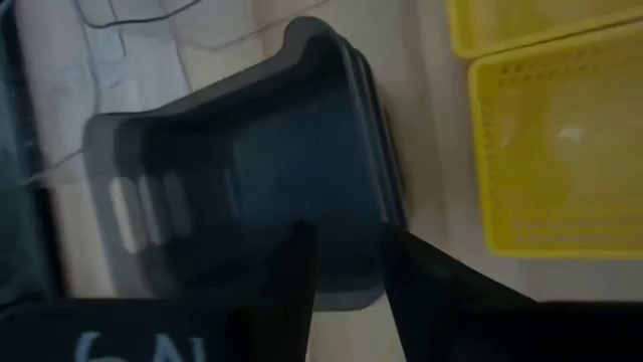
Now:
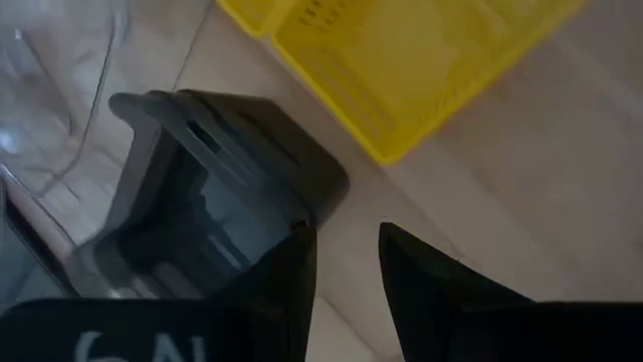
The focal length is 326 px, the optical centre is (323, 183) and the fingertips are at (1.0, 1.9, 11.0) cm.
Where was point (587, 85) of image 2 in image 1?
out of view
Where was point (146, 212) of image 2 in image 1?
[201, 117]
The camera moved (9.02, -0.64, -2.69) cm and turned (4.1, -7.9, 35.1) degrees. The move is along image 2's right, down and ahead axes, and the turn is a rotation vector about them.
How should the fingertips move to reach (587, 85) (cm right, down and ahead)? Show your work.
Same point in image 1: out of view, so can't triangulate
Depth ≈ 19.1 cm
Right of the camera ≈ 15.7 cm
Down from the camera ≈ -5.8 cm
From the fingertips = (right, down, depth) − fingertips = (15.7, -5.8, 19.1) − (1.0, 1.9, 11.0) = (14.7, -7.7, 8.1) cm
Between the fingers? no
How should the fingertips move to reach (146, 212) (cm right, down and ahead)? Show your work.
Same point in image 1: (201, 117)
Lens distortion: small
Without the rotation = (201, 117) rotated by (-4.1, 7.9, -35.1) degrees = (240, 207)
Disparity in x = 240 − 146 = 94 px
Pixels from centre = 240 − 323 = -83 px
Depth = (focal length × move right − pixels from centre × move ahead) ÷ disparity = (326 × 9.02 − (-83) × (-2.69)) ÷ 94 = (2940.52 − 223.27) ÷ 94 = 2717.25 ÷ 94 = 28.9 cm
Right of the camera ≈ -15.9 cm
Down from the camera ≈ 2.6 cm
From the fingertips = (right, down, depth) − fingertips = (-15.9, 2.6, 28.9) − (1.0, 1.9, 11.0) = (-16.9, 0.7, 17.9) cm
Between the fingers? no
